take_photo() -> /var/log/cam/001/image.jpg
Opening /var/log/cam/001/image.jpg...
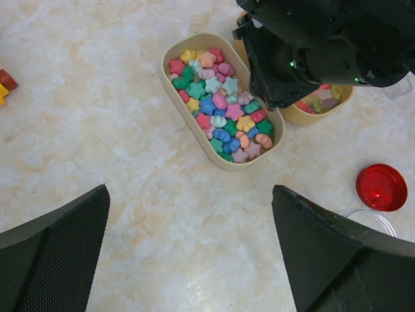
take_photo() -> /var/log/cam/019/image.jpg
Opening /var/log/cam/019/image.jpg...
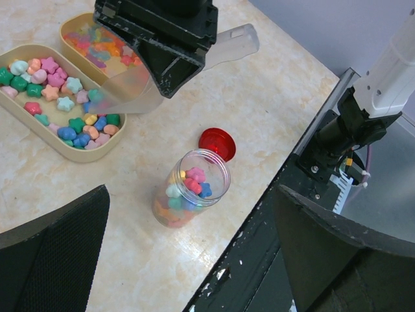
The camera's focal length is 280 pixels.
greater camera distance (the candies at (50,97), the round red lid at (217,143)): The round red lid
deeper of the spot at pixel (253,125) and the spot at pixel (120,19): The spot at pixel (253,125)
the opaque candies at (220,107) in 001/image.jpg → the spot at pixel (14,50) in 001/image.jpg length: 12.4 inches
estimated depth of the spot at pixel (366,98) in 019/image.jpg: 17.3 inches
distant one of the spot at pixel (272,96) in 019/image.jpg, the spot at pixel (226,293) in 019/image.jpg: The spot at pixel (272,96) in 019/image.jpg
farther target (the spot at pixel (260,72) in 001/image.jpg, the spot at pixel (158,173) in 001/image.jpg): The spot at pixel (158,173) in 001/image.jpg
